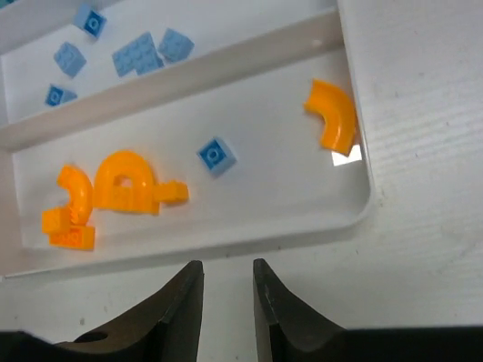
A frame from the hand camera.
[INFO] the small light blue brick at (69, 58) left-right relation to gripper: left
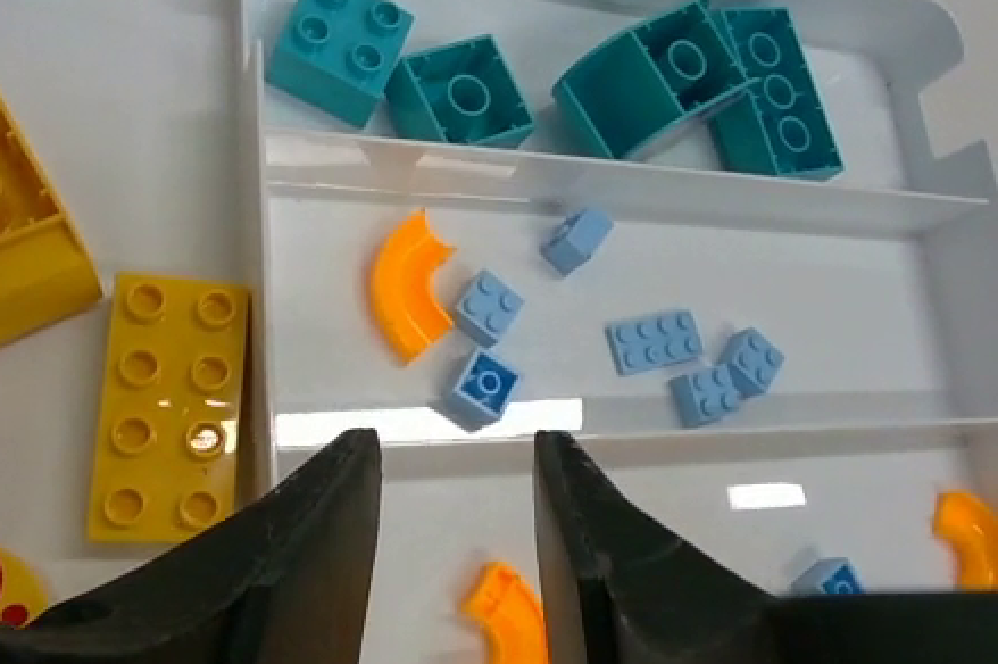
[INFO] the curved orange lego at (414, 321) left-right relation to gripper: left
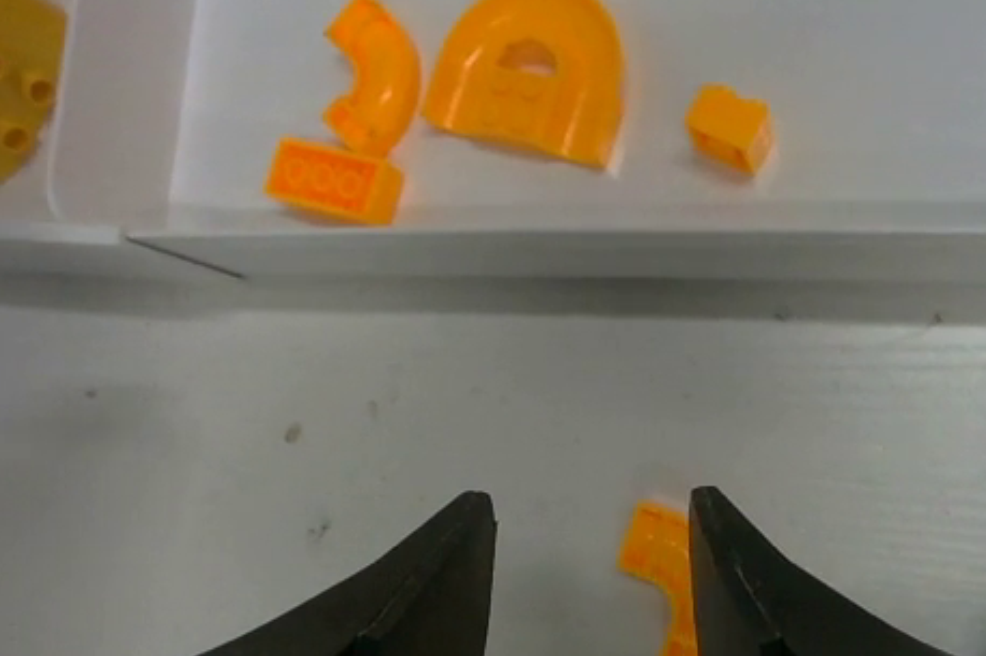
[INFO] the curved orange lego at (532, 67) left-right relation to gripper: left
